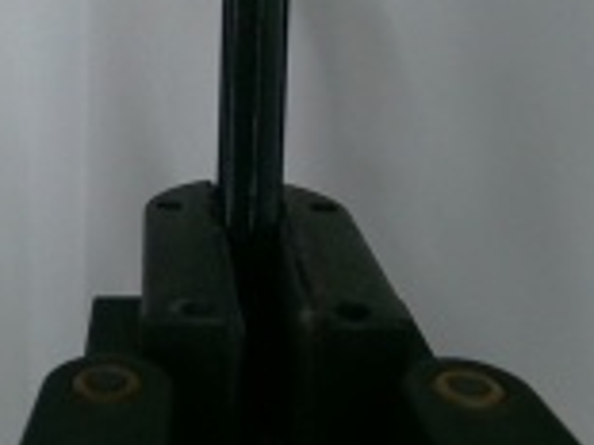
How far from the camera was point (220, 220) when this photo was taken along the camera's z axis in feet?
0.325

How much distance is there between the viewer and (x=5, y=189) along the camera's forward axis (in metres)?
0.192

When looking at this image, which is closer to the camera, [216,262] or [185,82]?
[216,262]

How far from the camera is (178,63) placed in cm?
19.6

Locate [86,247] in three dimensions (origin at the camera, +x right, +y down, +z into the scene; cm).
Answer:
(-5.1, 0.6, 19.7)

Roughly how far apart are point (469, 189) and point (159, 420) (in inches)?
6.34

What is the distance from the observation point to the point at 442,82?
0.211 meters

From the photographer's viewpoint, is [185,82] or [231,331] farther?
[185,82]

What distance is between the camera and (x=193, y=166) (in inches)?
7.87

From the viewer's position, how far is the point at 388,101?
8.24 inches

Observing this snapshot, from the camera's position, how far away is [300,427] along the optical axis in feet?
0.262

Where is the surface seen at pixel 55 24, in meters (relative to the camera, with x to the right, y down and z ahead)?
(-0.057, -0.047, 0.188)

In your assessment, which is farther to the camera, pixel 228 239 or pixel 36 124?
pixel 36 124

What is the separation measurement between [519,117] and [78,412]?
172mm

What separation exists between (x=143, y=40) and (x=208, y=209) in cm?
9.9

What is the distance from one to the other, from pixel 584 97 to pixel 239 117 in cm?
15.1

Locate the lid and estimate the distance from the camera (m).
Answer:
(496,17), 0.212 m

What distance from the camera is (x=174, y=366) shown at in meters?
0.077
